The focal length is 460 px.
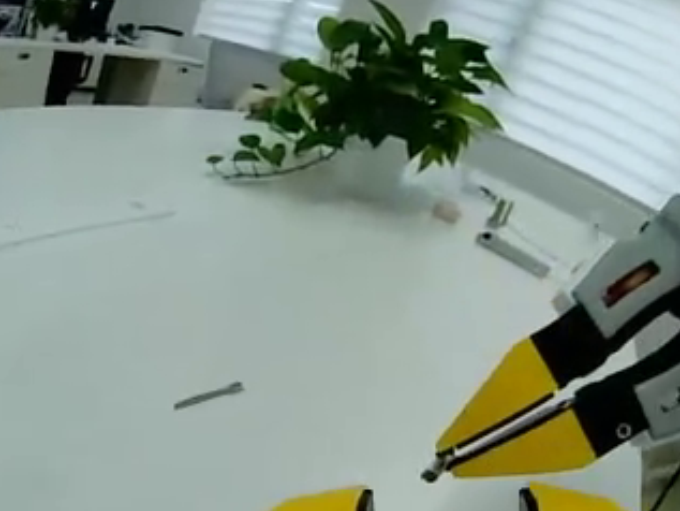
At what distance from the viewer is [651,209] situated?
1862mm

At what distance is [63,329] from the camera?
0.288 metres

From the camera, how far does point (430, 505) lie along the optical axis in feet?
0.800

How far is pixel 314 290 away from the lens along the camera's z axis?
17.95 inches

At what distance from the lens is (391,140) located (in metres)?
0.745

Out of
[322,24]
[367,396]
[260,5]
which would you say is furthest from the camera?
[260,5]

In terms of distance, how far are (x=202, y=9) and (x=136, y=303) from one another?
4105mm

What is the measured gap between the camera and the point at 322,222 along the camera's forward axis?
0.650 m

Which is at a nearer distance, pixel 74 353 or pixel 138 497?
pixel 138 497

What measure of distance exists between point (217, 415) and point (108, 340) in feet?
0.340

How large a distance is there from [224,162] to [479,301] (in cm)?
49.5

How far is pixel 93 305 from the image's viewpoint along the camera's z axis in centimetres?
32.5

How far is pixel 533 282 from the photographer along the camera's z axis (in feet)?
2.328

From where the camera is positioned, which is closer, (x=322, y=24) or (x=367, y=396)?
(x=367, y=396)

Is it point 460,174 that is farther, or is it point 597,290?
point 460,174

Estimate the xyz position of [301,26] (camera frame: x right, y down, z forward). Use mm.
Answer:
(-343, -1616, 2965)

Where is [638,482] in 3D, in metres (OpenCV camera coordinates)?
(0.250, 0.197, 0.296)

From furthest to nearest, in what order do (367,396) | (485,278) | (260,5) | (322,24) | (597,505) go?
(260,5) → (322,24) → (485,278) → (367,396) → (597,505)

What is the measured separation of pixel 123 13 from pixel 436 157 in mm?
5061

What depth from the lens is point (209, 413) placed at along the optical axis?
10.56 inches

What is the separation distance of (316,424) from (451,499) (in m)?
0.101

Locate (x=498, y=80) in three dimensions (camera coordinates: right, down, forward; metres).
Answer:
(0.261, -0.309, 0.716)

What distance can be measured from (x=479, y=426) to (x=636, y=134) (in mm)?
2336
